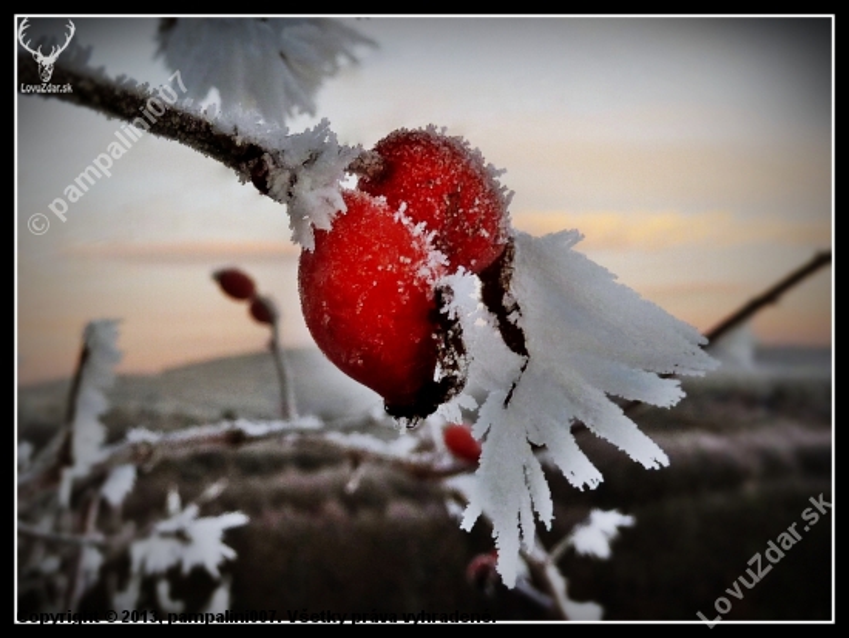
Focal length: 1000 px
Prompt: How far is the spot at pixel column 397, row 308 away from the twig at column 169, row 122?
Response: roughly 0.024 m

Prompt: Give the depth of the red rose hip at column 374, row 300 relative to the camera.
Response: roughly 0.085 m

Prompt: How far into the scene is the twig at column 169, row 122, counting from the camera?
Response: roughly 0.079 m

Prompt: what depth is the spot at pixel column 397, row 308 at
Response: roughly 0.085 m

